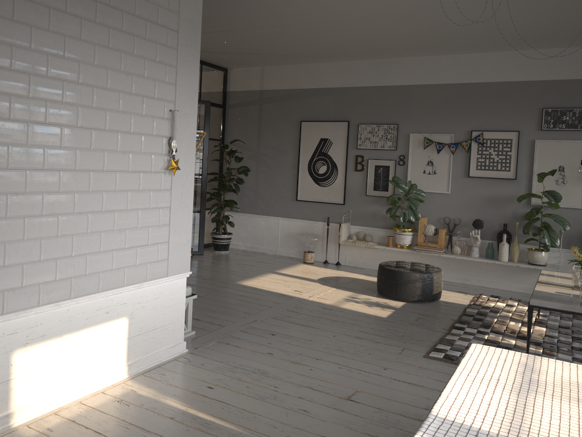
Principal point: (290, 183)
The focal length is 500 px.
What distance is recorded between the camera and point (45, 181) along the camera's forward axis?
8.62 feet

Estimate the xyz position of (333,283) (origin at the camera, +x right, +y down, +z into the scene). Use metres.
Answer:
(0.52, 1.22, 6.17)

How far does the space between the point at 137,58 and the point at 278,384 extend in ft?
7.36

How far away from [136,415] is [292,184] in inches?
210

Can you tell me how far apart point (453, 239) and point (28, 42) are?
5.60 m

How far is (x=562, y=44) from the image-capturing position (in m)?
5.89

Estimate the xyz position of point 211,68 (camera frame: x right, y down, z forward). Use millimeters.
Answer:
(-1283, -1867, 8136)

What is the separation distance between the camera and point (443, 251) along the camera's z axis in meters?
6.49

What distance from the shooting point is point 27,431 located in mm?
2537

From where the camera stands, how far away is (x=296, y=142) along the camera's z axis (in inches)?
309

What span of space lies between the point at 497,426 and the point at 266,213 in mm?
6928

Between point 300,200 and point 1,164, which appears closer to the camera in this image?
point 1,164

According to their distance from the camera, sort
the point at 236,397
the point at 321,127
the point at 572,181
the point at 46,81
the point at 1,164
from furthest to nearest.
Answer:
1. the point at 321,127
2. the point at 572,181
3. the point at 236,397
4. the point at 46,81
5. the point at 1,164

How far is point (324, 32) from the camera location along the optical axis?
5.89 metres

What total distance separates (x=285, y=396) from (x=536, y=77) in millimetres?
5075

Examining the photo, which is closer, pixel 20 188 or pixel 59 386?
pixel 20 188

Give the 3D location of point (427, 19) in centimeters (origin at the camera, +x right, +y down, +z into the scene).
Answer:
(141, -170, 521)

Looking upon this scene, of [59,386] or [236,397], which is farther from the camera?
[236,397]

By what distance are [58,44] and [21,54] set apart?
0.22 m

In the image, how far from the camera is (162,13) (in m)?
3.28

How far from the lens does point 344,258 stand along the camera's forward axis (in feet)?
24.4

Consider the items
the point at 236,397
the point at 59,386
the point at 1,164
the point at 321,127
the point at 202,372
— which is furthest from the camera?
the point at 321,127

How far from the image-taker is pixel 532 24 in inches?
205
